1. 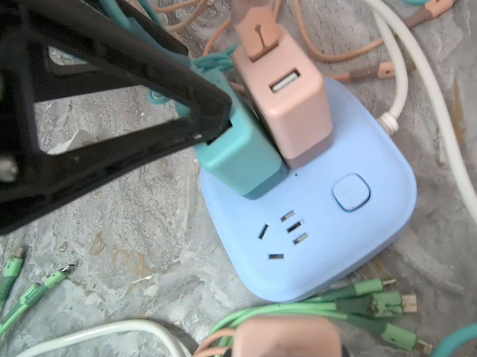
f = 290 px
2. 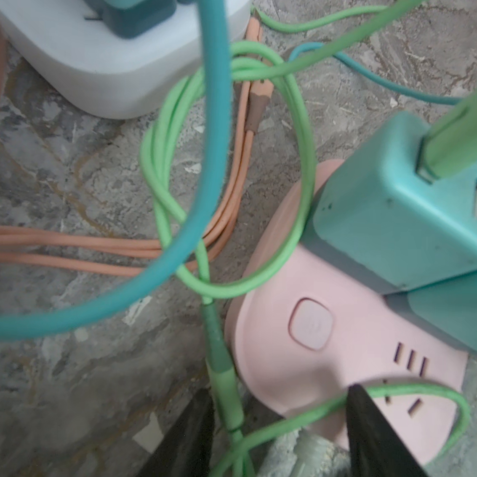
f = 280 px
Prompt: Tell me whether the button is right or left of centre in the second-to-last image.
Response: right

